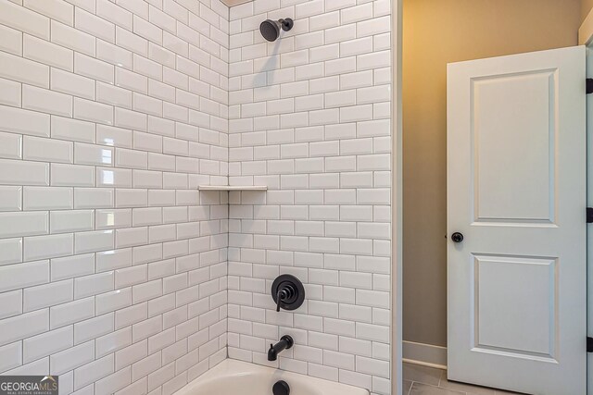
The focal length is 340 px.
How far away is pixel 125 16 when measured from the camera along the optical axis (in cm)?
121

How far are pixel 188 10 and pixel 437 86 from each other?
190 centimetres

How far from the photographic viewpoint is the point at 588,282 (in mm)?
2088

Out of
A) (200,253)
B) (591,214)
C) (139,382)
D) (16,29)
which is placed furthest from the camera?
(591,214)

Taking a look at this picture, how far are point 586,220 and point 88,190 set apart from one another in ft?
8.74

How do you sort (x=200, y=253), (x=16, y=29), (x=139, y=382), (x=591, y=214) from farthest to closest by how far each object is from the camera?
(x=591, y=214) > (x=200, y=253) > (x=139, y=382) > (x=16, y=29)

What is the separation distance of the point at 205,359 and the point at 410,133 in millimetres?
2141

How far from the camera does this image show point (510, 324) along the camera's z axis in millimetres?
2242

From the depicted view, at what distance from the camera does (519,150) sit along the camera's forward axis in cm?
222

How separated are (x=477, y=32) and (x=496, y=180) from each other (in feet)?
3.63

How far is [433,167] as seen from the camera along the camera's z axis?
260cm

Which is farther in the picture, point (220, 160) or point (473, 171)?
point (473, 171)

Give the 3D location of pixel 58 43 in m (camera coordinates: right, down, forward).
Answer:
(-0.71, -0.46, 1.01)

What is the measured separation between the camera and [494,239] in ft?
7.50

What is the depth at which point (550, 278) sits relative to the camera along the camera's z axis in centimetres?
217

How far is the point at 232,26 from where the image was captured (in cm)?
176

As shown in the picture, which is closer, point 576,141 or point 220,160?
point 220,160

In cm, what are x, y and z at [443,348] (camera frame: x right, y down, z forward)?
(112, 115, 255)

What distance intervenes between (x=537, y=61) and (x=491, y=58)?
0.88 ft

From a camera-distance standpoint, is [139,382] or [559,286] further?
[559,286]

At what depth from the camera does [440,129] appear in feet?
8.42

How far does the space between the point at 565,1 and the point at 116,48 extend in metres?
2.78

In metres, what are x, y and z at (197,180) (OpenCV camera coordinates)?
(-0.46, -0.08, 1.56)
